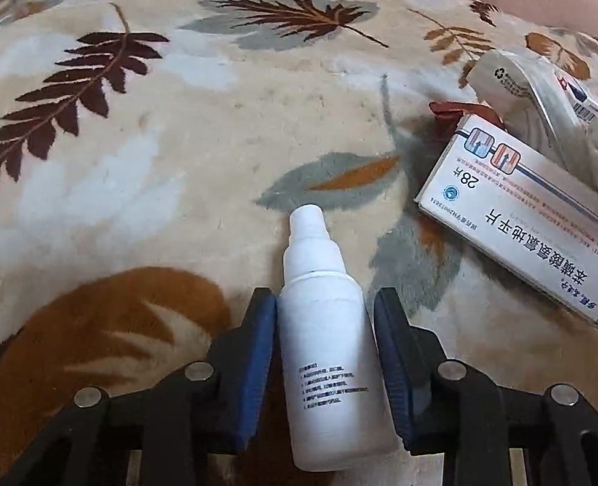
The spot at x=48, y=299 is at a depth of 11.2 cm.
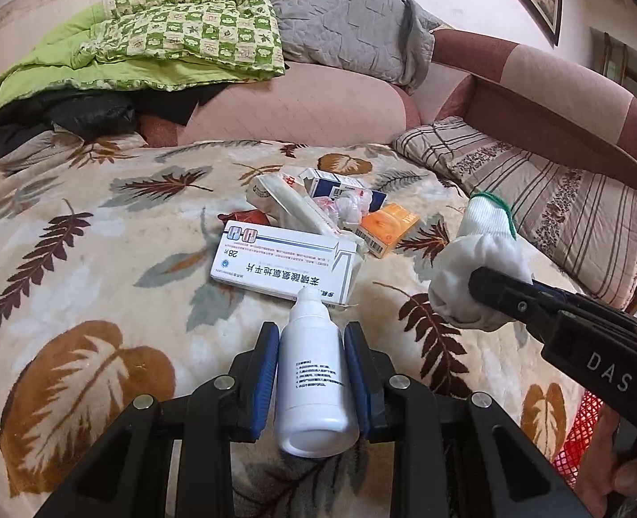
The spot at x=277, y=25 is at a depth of 49.1 cm.
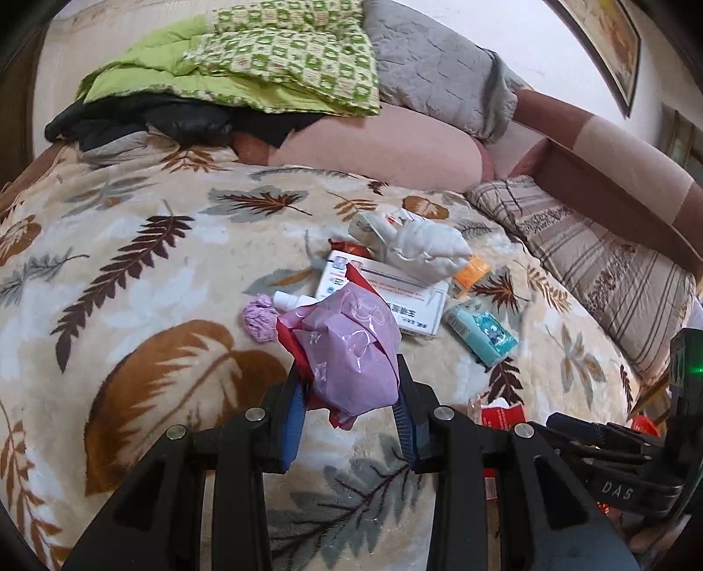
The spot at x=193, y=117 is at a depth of 35.9 cm.
